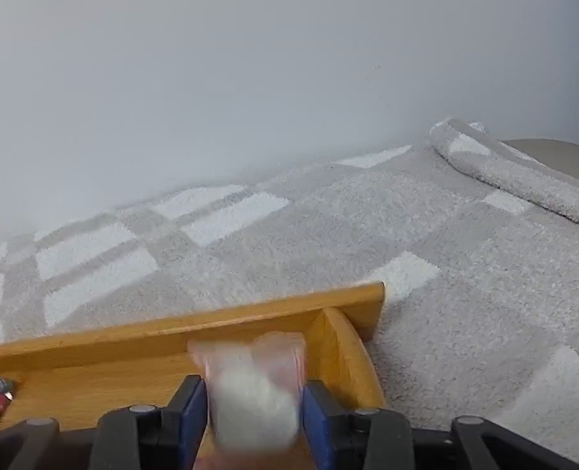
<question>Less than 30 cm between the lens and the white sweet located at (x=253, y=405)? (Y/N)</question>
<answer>Y.</answer>
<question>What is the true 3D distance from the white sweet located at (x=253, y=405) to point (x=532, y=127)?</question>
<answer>They're about 47.5 cm apart.</answer>
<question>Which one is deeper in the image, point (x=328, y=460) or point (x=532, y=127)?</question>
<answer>Point (x=532, y=127) lies farther out.</answer>
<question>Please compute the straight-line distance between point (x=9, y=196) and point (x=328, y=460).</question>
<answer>Around 57.2 cm, point to point.</answer>
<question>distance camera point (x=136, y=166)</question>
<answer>Its depth is about 50.8 cm.</answer>
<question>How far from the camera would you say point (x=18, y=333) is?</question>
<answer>Close to 30.7 cm.</answer>
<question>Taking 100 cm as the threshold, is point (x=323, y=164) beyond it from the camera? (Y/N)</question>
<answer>N.</answer>
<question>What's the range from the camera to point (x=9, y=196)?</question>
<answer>I'd say 52.5 cm.</answer>
